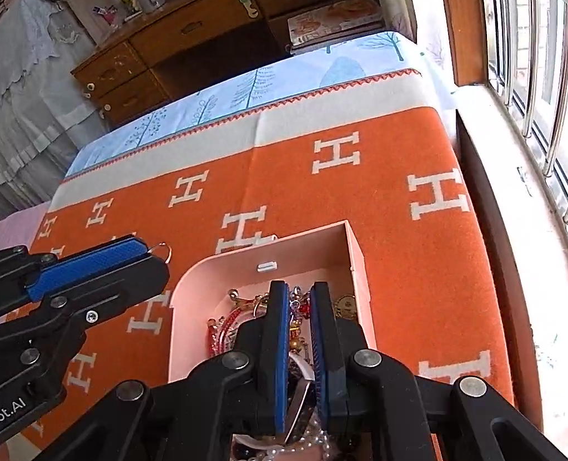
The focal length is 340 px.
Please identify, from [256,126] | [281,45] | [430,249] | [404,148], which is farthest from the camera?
[281,45]

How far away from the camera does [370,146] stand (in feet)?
1.09

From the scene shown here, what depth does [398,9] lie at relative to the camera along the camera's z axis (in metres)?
0.56

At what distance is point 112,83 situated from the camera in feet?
3.93

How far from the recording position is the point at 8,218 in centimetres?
104.5

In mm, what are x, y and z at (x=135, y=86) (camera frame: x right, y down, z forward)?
(-624, -587, 1218)

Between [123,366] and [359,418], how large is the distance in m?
0.32

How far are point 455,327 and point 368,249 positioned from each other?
9.7 cm

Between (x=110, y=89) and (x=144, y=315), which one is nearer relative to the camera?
(x=144, y=315)

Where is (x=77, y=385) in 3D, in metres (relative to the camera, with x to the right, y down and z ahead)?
(-0.246, 0.190, 0.318)

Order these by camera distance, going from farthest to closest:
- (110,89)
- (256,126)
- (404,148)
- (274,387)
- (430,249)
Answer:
(110,89), (256,126), (404,148), (430,249), (274,387)

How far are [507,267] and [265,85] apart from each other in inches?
22.86

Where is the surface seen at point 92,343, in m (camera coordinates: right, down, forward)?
(-0.228, 0.138, 0.341)

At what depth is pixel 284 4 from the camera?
951 millimetres

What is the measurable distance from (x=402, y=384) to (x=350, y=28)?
867 millimetres

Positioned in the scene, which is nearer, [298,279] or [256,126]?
[298,279]

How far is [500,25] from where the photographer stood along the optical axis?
2.105 feet

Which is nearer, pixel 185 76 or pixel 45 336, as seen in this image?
pixel 45 336

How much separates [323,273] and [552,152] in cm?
66.2

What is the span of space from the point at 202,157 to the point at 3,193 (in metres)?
2.04

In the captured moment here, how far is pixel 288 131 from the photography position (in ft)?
1.31

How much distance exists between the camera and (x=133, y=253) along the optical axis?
14.6cm

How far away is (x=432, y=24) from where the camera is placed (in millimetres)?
579
